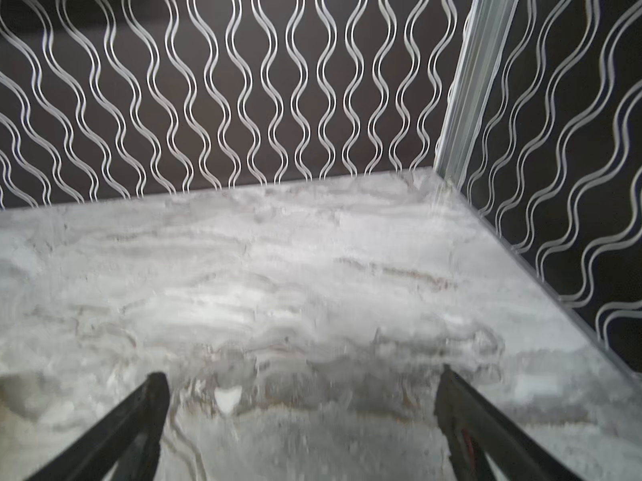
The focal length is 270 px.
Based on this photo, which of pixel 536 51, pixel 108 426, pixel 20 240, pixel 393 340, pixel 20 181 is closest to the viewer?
pixel 108 426

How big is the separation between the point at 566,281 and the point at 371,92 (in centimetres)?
33.7

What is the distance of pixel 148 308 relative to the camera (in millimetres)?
263

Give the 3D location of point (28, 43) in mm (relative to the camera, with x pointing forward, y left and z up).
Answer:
(329, 392, 248)

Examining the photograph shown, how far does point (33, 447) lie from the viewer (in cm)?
18.0

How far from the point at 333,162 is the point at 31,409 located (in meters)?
0.45

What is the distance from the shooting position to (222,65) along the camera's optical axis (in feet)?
1.22

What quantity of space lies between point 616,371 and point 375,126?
1.234 feet

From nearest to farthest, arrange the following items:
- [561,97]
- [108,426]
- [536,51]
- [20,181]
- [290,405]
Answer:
[108,426] < [290,405] < [561,97] < [536,51] < [20,181]

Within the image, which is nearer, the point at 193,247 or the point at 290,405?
the point at 290,405

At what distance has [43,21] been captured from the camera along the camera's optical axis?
0.32 meters

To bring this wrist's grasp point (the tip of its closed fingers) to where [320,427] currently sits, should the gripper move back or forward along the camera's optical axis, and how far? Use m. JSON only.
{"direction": "forward", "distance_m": 0.095}

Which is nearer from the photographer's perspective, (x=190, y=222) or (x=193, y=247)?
(x=193, y=247)

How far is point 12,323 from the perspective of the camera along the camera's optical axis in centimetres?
25.2

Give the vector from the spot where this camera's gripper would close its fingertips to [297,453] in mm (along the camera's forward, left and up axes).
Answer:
(85, 9, -84)

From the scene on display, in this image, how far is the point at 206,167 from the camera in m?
0.45

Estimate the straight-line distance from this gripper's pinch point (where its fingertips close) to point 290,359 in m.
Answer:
0.14

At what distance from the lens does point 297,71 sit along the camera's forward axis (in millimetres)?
387

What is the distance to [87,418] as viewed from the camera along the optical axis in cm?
19.3

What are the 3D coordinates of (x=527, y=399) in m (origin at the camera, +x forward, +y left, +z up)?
(0.204, -0.146, -0.106)

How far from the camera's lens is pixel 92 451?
0.195ft

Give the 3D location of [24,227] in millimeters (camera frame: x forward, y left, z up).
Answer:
(369, 440, 17)

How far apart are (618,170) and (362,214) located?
0.24 m

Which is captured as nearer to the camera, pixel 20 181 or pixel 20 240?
pixel 20 240

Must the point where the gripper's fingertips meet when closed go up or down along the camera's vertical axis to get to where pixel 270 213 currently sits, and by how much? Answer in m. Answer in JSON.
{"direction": "up", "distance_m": 0.084}

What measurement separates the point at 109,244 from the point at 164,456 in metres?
0.27

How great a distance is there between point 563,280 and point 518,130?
18.0 cm
